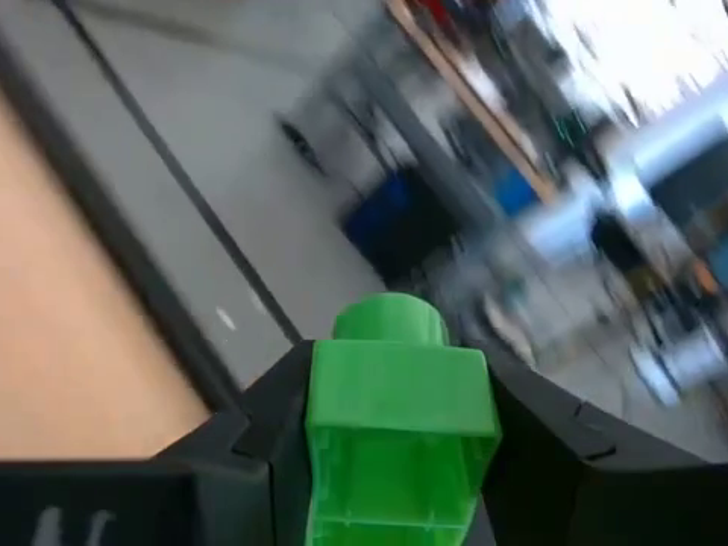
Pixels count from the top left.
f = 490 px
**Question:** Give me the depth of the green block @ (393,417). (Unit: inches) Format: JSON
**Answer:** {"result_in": 3.0}

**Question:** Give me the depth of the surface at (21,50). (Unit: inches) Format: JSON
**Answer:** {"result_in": 13.5}

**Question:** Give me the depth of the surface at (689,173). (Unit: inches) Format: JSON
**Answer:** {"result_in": 107.8}

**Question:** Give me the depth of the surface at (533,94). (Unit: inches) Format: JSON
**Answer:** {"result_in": 106.2}

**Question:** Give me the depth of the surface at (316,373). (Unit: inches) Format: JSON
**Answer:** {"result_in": 3.2}

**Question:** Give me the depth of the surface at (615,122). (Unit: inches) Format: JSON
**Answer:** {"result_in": 106.9}

